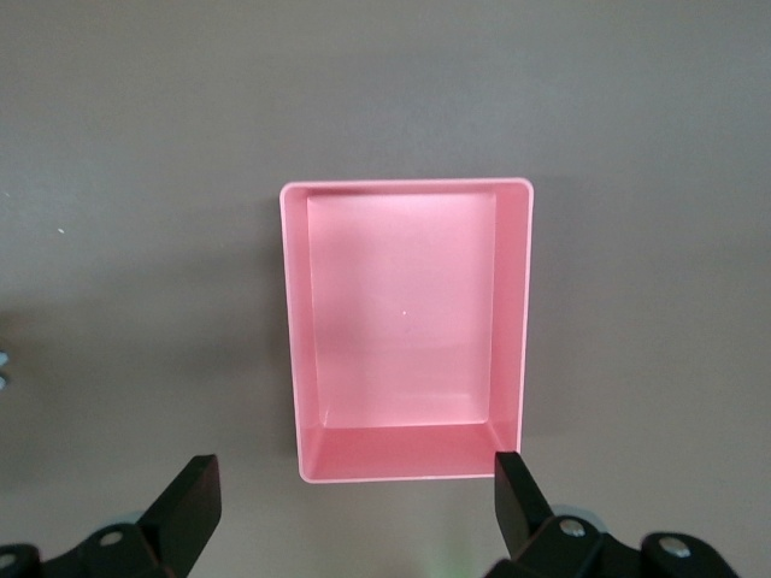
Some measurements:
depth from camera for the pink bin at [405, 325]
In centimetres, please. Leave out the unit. 56.9
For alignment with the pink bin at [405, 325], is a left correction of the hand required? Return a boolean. false
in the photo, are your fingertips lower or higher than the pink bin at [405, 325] lower
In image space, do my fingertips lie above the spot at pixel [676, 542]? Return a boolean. true
